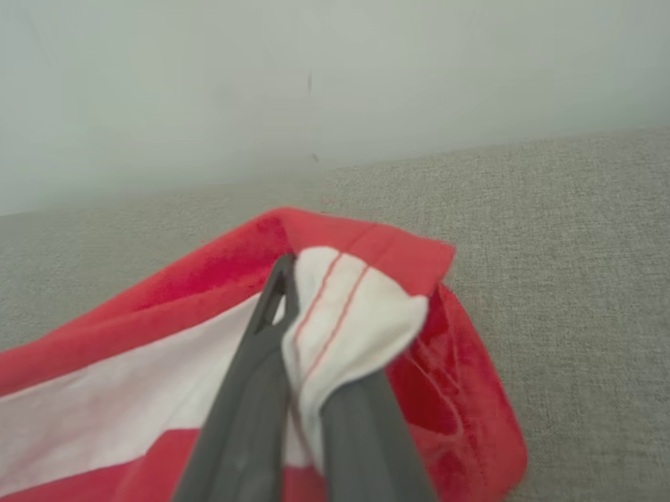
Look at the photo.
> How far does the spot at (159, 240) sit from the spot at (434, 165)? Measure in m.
Roughly 0.195 meters.
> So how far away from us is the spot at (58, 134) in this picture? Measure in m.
Roughly 0.528 meters.
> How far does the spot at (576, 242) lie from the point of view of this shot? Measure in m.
Roughly 0.199 meters.
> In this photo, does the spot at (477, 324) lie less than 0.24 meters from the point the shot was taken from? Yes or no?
Yes.
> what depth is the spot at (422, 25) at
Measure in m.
Roughly 0.367 meters.
